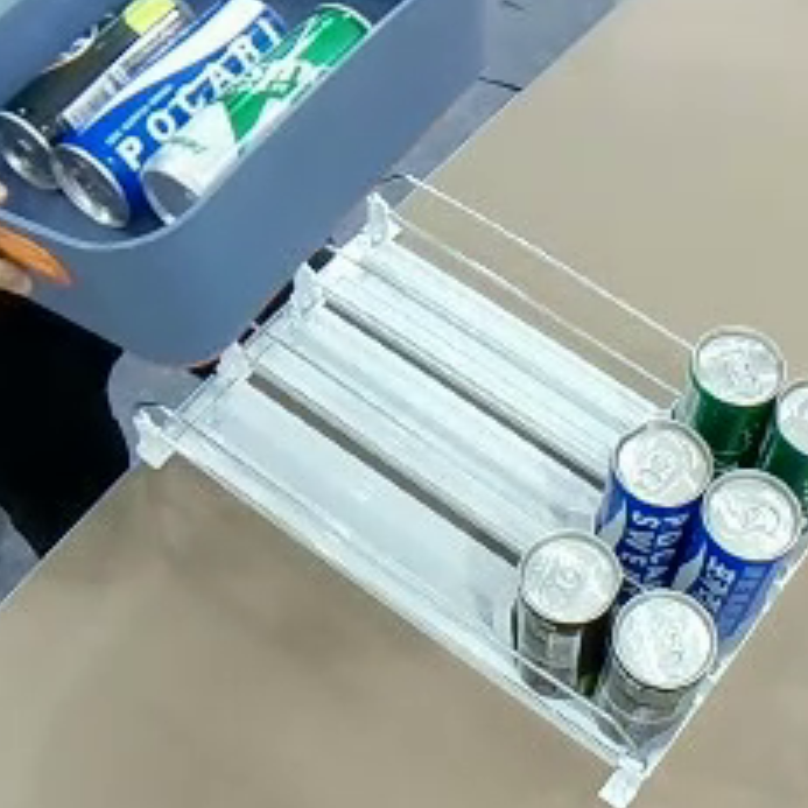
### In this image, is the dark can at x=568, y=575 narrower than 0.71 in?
No

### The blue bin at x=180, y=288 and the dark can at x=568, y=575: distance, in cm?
23.6 cm

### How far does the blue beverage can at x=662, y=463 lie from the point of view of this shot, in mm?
634 mm

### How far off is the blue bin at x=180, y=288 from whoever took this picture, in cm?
57.3 cm

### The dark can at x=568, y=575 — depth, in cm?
62.5 cm

